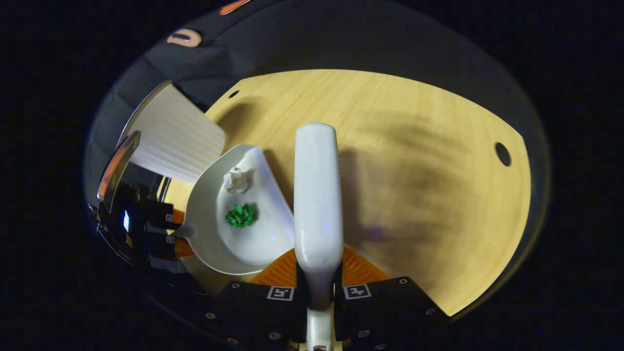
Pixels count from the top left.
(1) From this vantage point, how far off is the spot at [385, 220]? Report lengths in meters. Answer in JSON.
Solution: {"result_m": 0.187}
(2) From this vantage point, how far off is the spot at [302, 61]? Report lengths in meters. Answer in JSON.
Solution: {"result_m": 0.323}
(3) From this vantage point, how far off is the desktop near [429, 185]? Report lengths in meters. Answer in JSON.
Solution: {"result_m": 0.181}
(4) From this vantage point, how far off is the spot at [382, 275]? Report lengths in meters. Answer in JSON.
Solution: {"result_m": 0.076}
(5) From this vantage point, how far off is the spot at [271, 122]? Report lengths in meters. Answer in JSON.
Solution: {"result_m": 0.318}
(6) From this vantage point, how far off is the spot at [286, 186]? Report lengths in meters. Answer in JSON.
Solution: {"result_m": 0.249}
